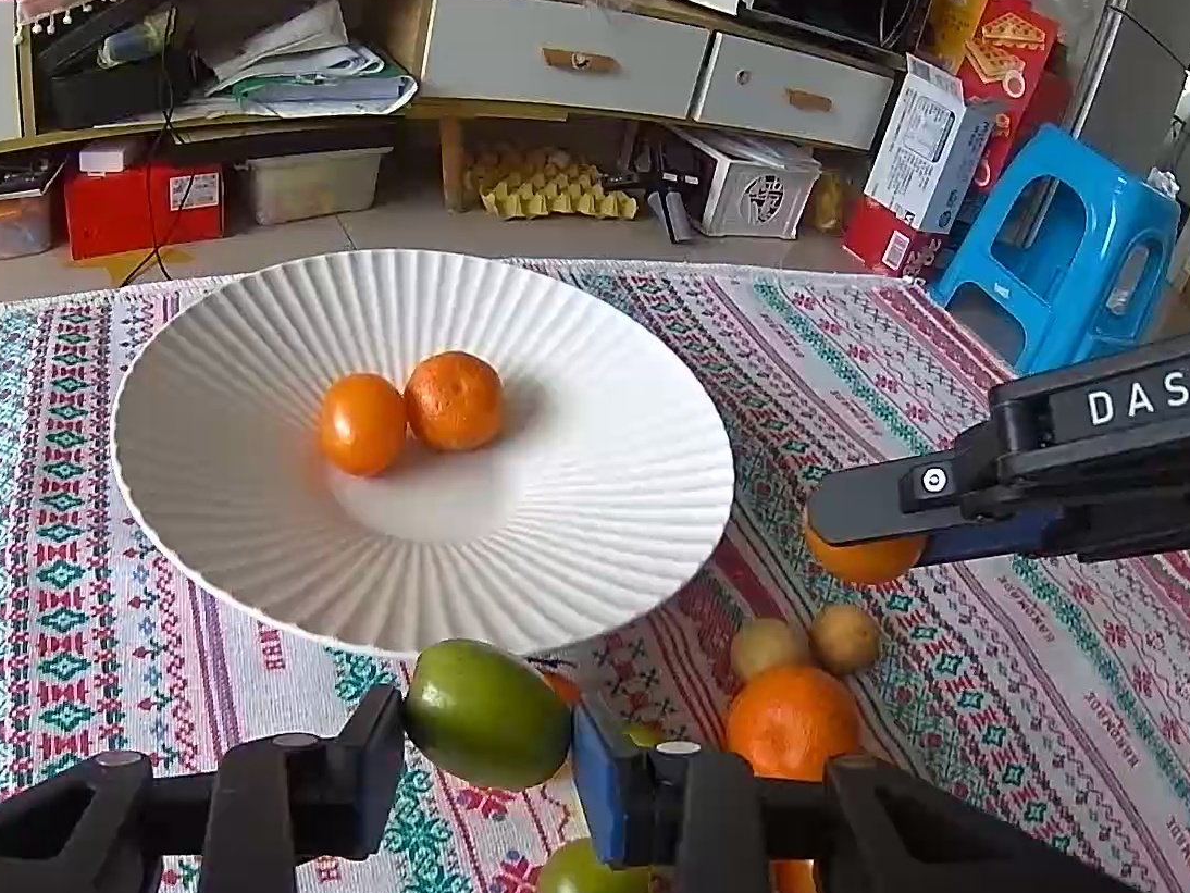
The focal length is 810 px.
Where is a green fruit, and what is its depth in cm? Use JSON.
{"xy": [482, 711], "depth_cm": 14.1}
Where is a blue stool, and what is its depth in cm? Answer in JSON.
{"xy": [1080, 295], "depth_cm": 108.3}
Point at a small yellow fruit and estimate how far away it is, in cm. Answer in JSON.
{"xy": [766, 643], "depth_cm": 25.0}
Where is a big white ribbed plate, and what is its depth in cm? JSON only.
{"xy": [536, 540], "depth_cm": 26.5}
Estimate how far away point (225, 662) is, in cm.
23.4
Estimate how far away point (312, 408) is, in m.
0.30
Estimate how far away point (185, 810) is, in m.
0.09
